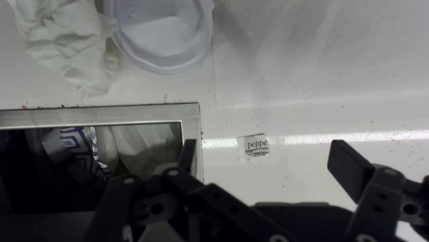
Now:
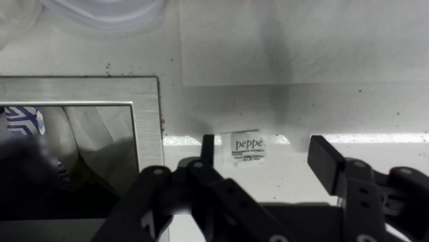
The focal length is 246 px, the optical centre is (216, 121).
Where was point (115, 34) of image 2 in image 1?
[171, 76]
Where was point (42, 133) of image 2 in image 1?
[94, 142]
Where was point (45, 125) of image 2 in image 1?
[96, 135]
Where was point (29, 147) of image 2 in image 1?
[78, 154]
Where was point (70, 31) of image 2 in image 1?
[141, 75]
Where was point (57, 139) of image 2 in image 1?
[103, 147]
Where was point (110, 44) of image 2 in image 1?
[167, 83]
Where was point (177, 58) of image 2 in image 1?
[212, 89]
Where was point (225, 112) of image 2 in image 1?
[246, 125]
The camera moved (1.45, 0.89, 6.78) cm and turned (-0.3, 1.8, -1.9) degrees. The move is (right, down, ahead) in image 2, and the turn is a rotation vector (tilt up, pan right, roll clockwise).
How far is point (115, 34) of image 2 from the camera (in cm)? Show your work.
Same point in image 1: (171, 76)
Lens distortion: small
Without the rotation = (171, 76) rotated by (0.3, -1.8, 1.9) degrees = (164, 73)
Disparity in x = 164 - 115 = 49 px
Pixels from centre = 164 - 216 = -52 px
Depth = (focal length * move right - pixels from centre * move ahead) / disparity = (246 * 1.45 - (-52) * 6.78) / 49 = (356.7 - (-352.56)) / 49 = 709.26 / 49 = 14.5 cm
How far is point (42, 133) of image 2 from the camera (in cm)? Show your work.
Same point in image 1: (94, 142)
Lens distortion: small
Without the rotation = (94, 142) rotated by (0.3, -1.8, 1.9) degrees = (84, 137)
Disparity in x = 84 - 42 = 42 px
Pixels from centre = 84 - 216 = -132 px
Depth = (focal length * move right - pixels from centre * move ahead) / disparity = (246 * 1.45 - (-132) * 6.78) / 42 = (356.7 - (-894.96)) / 42 = 1251.66 / 42 = 29.8 cm
